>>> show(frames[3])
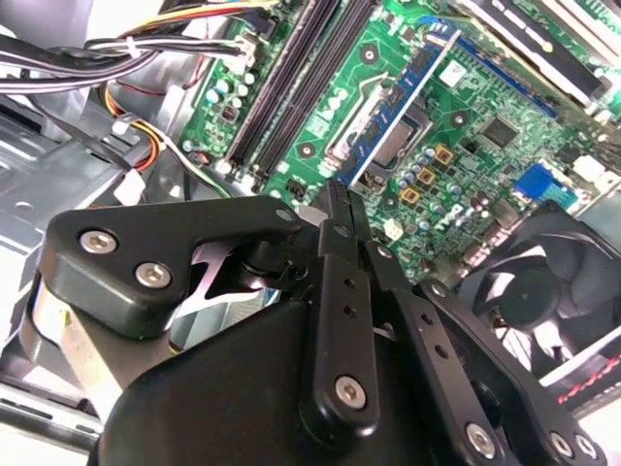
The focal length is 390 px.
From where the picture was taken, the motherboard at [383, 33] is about two hundred thirty-four millimetres away.
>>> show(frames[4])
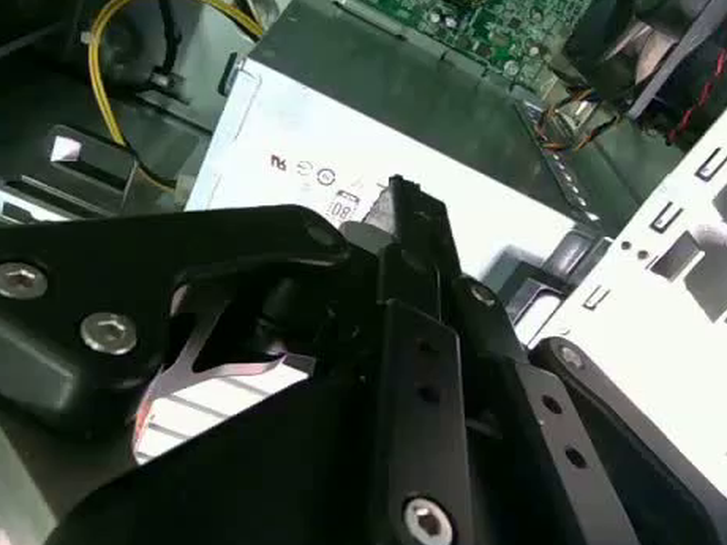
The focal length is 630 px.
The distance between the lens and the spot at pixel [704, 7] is one hundred eighty-five millimetres.
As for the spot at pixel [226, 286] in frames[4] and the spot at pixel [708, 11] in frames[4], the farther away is the spot at pixel [708, 11] in frames[4].
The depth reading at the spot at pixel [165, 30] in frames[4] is three hundred forty millimetres.
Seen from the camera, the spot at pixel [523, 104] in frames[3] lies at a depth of two hundred fifty-two millimetres.
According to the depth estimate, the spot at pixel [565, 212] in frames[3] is two hundred seventeen millimetres from the camera.
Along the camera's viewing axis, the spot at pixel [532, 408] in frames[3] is eighty-seven millimetres out.
